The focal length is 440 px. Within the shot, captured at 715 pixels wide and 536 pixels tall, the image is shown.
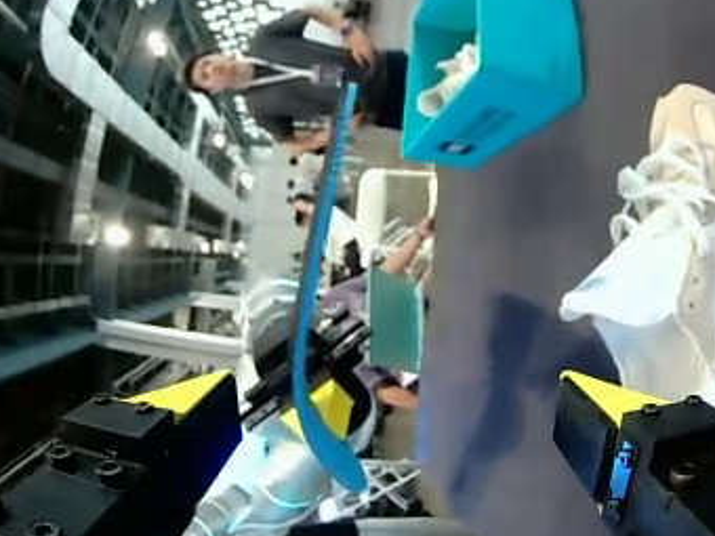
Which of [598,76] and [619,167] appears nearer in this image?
[619,167]

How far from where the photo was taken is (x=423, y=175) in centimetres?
237.8

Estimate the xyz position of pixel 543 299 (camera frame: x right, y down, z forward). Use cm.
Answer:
(23.0, 4.3, 51.8)

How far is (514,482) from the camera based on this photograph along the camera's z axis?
531 mm

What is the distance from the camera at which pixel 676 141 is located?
0.699ft

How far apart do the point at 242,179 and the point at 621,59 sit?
772.7cm

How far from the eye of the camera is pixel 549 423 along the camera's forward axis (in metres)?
0.471

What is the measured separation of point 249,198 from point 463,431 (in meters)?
7.227

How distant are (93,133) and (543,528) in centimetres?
653.7

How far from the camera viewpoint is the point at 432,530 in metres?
1.672

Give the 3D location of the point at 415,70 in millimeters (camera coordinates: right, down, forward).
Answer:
(107, -378, 784)

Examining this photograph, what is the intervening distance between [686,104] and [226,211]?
310.15 inches

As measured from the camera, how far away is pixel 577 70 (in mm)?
436

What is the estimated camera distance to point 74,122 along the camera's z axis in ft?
15.838

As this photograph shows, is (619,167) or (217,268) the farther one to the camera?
(217,268)

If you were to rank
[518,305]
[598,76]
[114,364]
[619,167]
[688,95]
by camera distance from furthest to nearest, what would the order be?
[114,364]
[518,305]
[598,76]
[619,167]
[688,95]

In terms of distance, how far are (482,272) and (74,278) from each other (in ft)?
20.797

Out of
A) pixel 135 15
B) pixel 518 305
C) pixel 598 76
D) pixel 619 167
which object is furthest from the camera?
pixel 135 15

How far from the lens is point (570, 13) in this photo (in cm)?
43.8

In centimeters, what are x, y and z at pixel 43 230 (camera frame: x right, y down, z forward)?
(-404.7, -34.8, 462.4)

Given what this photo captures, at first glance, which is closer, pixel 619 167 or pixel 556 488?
pixel 619 167

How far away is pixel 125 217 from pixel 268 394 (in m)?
7.005

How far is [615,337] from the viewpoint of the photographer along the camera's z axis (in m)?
0.244
